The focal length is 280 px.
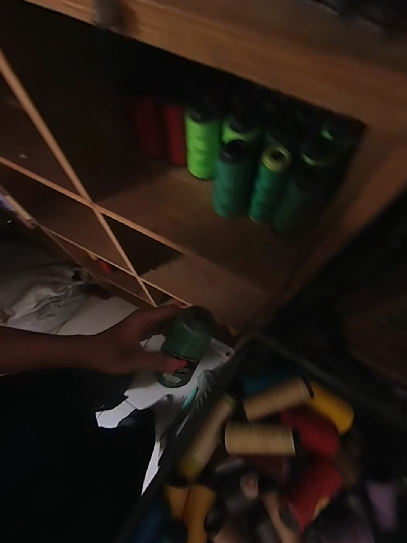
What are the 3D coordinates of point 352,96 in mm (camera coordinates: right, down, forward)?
(74, -86, 136)

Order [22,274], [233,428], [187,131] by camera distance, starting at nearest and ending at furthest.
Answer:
[187,131] → [233,428] → [22,274]

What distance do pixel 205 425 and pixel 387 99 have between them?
1.549 feet

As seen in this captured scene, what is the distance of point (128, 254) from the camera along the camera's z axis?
0.87m

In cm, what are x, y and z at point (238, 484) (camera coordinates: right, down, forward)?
(6.0, 35.8, 46.2)

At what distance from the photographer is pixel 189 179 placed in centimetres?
45.6

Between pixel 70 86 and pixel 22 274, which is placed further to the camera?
pixel 22 274

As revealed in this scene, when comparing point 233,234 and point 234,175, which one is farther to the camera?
point 233,234

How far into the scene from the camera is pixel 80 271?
1.25 m

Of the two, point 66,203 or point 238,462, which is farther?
point 66,203

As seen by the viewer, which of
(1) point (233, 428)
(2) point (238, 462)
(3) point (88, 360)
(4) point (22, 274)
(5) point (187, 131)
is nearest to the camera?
(3) point (88, 360)

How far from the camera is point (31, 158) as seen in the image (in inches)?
26.60

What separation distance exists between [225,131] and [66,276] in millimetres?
1065

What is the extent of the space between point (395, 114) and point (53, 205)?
79.1cm

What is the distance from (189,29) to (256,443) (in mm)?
463

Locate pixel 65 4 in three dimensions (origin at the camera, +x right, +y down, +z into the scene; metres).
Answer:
(-0.085, -0.165, 0.170)

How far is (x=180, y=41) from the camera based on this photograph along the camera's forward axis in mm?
156

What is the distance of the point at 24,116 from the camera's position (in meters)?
0.58

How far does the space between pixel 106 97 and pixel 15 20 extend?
0.747 feet

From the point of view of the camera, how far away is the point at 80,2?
0.17 meters

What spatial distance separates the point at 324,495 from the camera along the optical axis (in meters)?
0.41

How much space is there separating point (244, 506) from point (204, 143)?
21.97 inches

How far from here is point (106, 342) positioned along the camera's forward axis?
337mm
